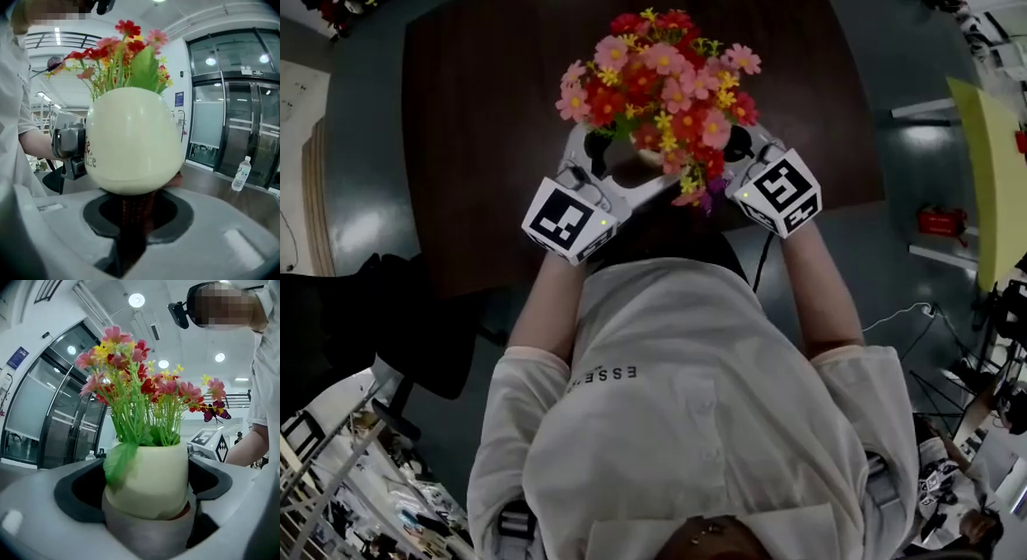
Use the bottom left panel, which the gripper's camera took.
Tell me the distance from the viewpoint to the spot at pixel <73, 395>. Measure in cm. 203.3 centimetres, roughly.
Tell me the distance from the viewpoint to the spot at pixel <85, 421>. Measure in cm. 237.0 centimetres, roughly.
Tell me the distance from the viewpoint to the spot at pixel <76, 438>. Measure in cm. 211.4 centimetres, roughly.
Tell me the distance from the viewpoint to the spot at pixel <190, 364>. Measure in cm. 362.4 centimetres, roughly.
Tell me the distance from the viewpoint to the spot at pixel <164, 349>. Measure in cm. 337.2 centimetres, roughly.
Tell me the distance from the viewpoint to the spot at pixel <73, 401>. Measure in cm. 203.5 centimetres, roughly.
